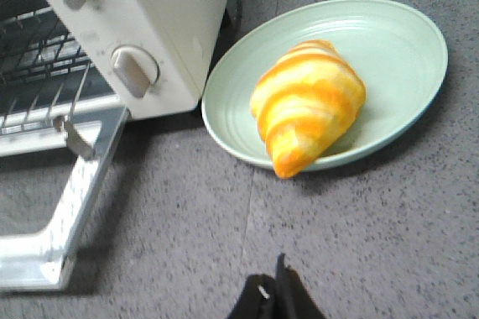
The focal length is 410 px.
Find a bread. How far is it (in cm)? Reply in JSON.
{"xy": [306, 101], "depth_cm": 27.0}
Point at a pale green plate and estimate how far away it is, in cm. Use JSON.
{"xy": [394, 46], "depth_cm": 35.0}
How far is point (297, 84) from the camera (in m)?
0.28
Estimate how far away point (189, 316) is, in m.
0.27
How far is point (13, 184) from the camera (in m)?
0.41
